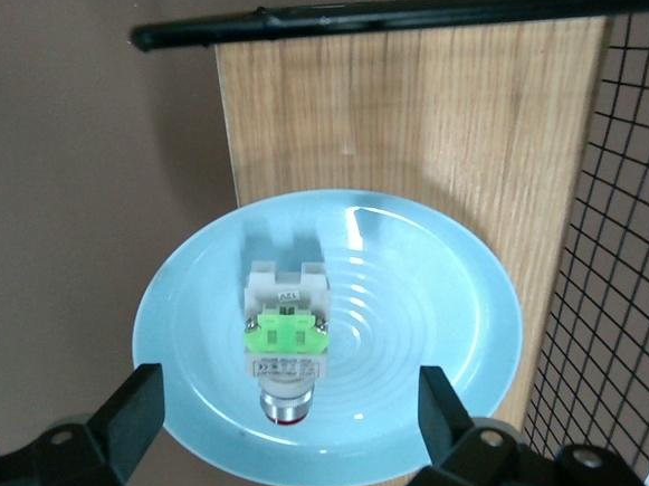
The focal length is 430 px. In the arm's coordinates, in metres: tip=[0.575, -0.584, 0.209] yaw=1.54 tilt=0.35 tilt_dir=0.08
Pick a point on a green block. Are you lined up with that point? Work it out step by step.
Green block: at (286, 333)
Spot straight below the gripper: (292, 347)
Offset right in the picture: about -0.002 m
Offset up in the picture: about 0.007 m
Picture right, in the arm's axes = (cos(yaw), sin(yaw)) = (cos(1.54), sin(1.54)) = (0.031, 1.000)
Picture up, in the arm's axes = (-sin(yaw), cos(yaw)) = (-1.000, 0.031)
Move = offset right * picture right + offset up * picture up = -0.002 * (0.031, 1.000) + 0.007 * (-1.000, 0.031) = (-0.007, -0.002) m
New position = tip + move = (0.575, -0.584) + (-0.007, -0.002) = (0.568, -0.586) m
Distance to move = sqrt((-0.007)^2 + (-0.002)^2) = 0.007 m
Lined up (within 0.02 m)? 0.007 < 0.02, so yes
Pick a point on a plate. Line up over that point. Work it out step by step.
Plate: at (403, 311)
Spot straight below the gripper: (292, 347)
Offset right in the picture: about 0.055 m
Offset up in the picture: about -0.005 m (as if seen from straight overhead; perspective puts the point's pixel above the landing spot)
Picture right, in the arm's axes = (cos(yaw), sin(yaw)) = (cos(1.54), sin(1.54)) = (0.031, 1.000)
Picture up, in the arm's axes = (-sin(yaw), cos(yaw)) = (-1.000, 0.031)
Move = offset right * picture right + offset up * picture up = 0.055 * (0.031, 1.000) + (-0.005) * (-1.000, 0.031) = (0.007, 0.055) m
New position = tip + move = (0.575, -0.584) + (0.007, 0.055) = (0.582, -0.529) m
Distance to move = sqrt(0.007^2 + 0.055^2) = 0.055 m
Already lined up (within 0.02 m)? 0.055 >= 0.02, so no
